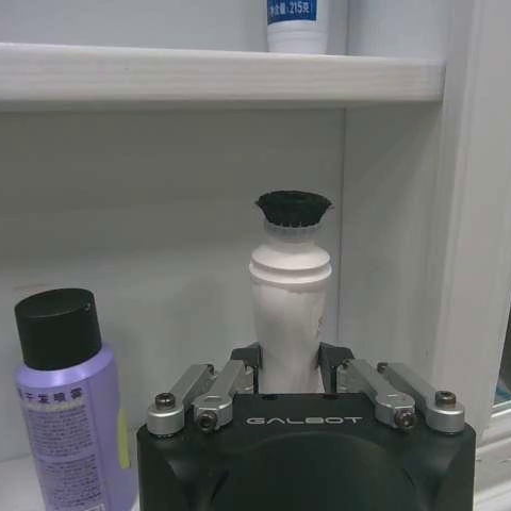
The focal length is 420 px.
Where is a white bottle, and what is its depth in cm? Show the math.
Pixel: (296, 21)
Edge pixels: (267, 27), (328, 27)
Apparent size = 328 - 267 = 61 px
Real size ≈ 3.2 cm
Distance from the camera = focal length * real size / apparent size = 420 * 3.2 / 61 = 22.0 cm
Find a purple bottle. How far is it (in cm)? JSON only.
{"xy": [67, 377], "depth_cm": 18.7}
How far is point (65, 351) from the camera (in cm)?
18.7
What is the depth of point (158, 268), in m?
0.262
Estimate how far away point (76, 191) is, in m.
0.233
